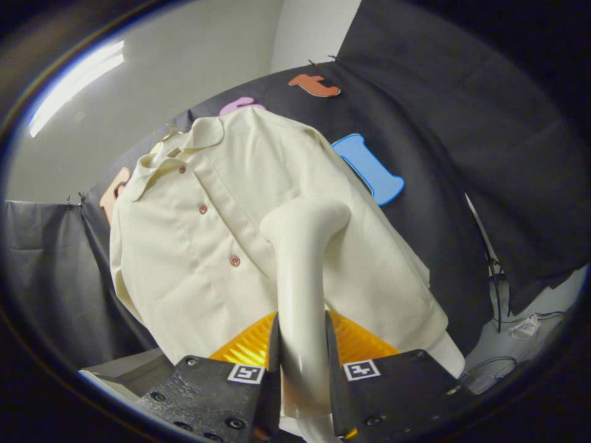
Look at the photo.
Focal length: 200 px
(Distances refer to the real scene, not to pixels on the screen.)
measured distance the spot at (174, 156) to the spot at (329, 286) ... 0.355 metres
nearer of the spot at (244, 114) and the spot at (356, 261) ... the spot at (356, 261)
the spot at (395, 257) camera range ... 0.209 metres
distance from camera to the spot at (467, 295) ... 0.503 metres
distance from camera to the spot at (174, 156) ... 0.305 metres
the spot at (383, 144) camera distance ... 0.656 metres
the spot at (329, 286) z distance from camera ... 0.217 metres
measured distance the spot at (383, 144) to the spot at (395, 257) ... 0.623 metres
